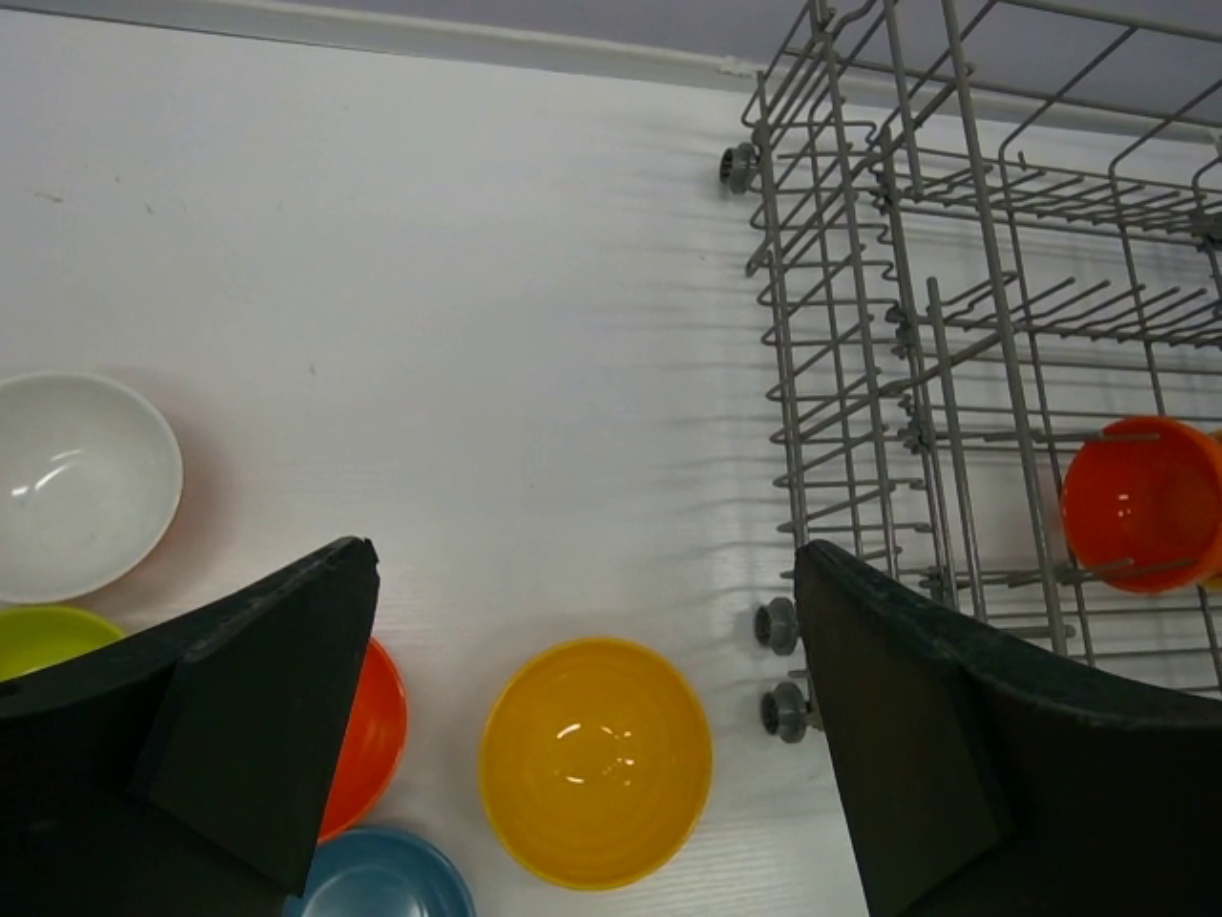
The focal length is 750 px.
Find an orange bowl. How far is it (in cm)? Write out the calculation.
Location: (375, 736)
Endpoints: (352, 824), (394, 663)
Apparent size = sqrt((394 - 352)^2 + (824 - 663)^2) = 166 px
Physical size ≈ 8.1 cm
Distance = focal length * physical size / apparent size = 750 * 8.1 / 166 = 36.6 cm
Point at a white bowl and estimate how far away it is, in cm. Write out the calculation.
Location: (90, 459)
Endpoints: (91, 375), (91, 589)
Apparent size = 589 - 375 = 214 px
Physical size ≈ 11.2 cm
Distance = focal length * physical size / apparent size = 750 * 11.2 / 214 = 39.3 cm
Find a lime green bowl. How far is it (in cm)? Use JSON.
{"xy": [41, 635], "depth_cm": 36.1}
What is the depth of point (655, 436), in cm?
49.5
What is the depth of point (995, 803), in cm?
7.2
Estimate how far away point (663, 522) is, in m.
0.481
